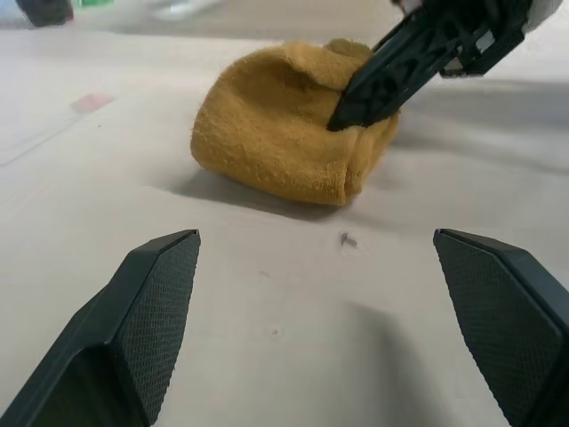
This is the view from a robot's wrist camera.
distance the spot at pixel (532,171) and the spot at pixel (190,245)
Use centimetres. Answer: Roughly 15.3 cm.
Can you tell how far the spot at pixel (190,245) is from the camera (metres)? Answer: I'd estimate 0.097 m.
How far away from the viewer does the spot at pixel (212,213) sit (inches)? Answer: The spot at pixel (212,213) sits about 6.0 in away.
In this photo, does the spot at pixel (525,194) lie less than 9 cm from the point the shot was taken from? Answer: No
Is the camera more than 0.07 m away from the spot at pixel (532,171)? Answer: Yes
